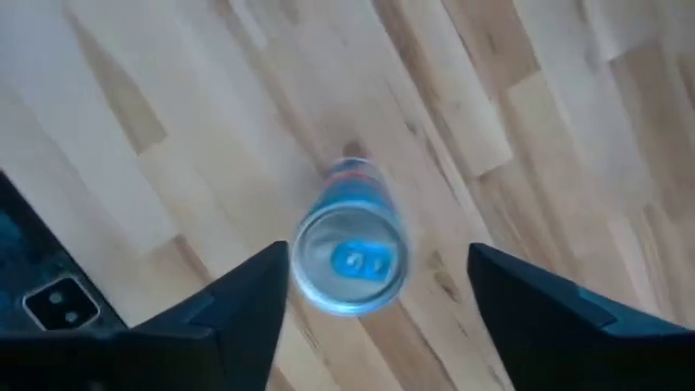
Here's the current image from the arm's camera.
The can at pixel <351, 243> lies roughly 1.6 inches from the fingertips.
